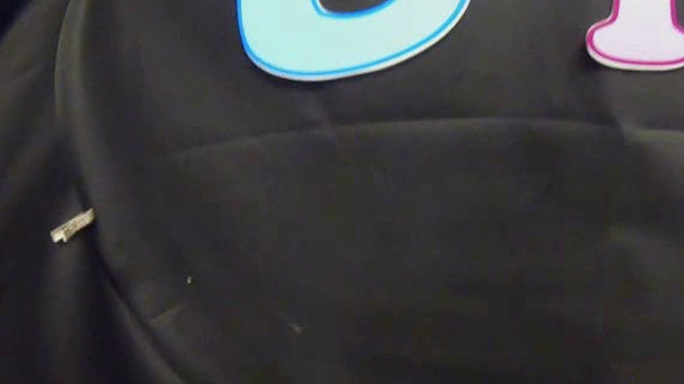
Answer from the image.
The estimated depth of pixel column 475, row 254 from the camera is 43.7 cm.
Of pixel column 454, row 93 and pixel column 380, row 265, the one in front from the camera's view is pixel column 454, row 93.
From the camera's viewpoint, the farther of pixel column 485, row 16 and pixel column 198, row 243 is pixel column 198, row 243.
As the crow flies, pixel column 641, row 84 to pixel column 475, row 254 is 29.2 cm.
